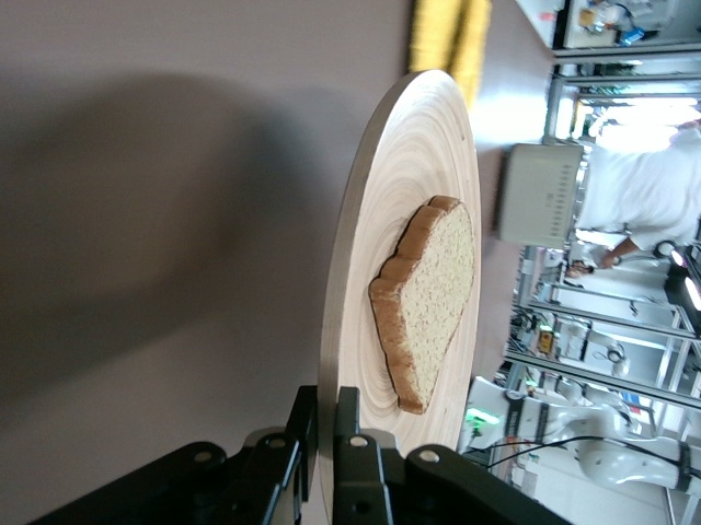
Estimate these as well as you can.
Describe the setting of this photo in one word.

laboratory

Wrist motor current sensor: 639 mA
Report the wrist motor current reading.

639 mA

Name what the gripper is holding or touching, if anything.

a round wooden board

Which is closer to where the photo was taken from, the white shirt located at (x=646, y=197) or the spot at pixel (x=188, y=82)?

The spot at pixel (x=188, y=82).

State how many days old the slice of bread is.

I can't tell the bread's age from a photo.

